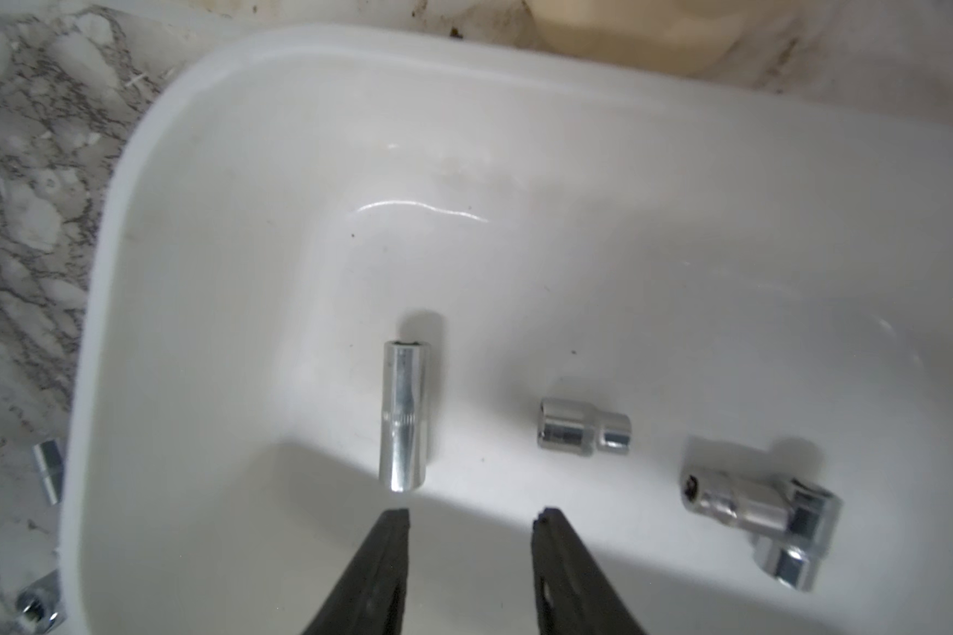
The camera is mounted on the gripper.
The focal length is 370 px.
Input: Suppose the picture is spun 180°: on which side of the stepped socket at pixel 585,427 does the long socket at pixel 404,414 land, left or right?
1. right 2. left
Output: 1. right
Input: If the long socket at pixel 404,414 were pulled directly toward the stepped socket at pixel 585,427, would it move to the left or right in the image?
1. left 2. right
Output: 2. right
